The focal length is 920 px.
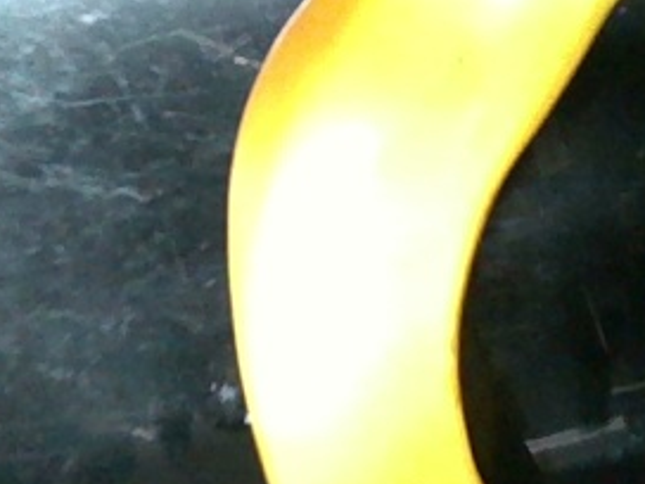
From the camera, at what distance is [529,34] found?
0.12m

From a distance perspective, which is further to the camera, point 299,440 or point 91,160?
point 91,160

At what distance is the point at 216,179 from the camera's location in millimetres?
160

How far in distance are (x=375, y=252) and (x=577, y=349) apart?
0.06 metres

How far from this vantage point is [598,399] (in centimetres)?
16.6

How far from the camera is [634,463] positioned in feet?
0.56

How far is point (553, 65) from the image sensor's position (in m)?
0.12

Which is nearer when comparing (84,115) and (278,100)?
(278,100)

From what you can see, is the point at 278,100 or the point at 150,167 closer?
the point at 278,100

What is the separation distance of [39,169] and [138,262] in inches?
0.90

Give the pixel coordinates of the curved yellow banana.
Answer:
[378,330]

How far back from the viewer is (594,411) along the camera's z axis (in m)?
0.17

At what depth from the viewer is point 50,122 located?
160mm

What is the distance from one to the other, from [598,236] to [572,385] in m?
0.03

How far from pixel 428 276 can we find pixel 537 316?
0.04m

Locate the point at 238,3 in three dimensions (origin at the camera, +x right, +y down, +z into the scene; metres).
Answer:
(-0.013, -0.039, 0.150)

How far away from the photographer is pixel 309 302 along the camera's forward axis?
0.417 feet

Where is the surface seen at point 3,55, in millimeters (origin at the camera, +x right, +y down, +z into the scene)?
(-52, -31, 157)
